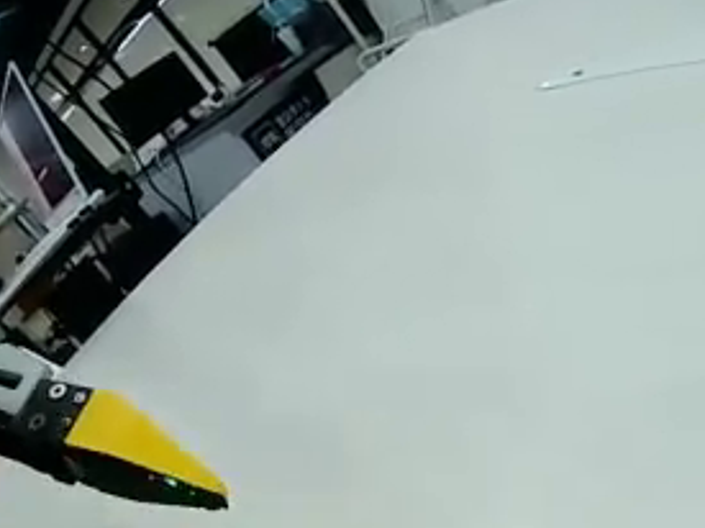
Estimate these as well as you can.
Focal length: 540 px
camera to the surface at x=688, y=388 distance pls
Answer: Roughly 14.7 centimeters
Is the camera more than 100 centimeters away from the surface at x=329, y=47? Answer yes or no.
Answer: Yes
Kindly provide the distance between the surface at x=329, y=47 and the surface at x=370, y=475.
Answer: Roughly 250.4 centimeters
